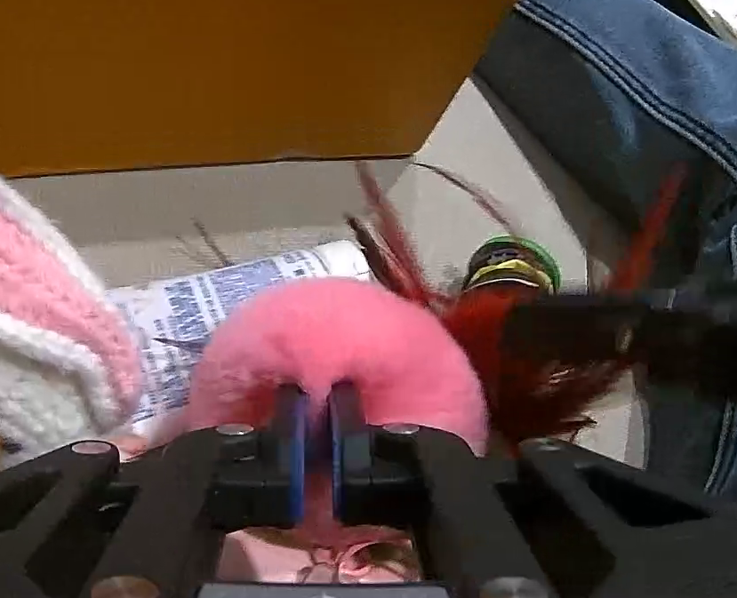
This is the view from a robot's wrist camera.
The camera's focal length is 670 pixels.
**Question:** Give me the range from the camera to the spot at pixel x=730, y=454.
**Answer:** 22.4 cm

**Question:** camera to the spot at pixel x=139, y=45 distance pls
**Answer:** 19.2 cm

**Question:** Does the spot at pixel x=416, y=114 sit beyond the 70 cm mark from the camera? (yes/no)
**Answer:** No

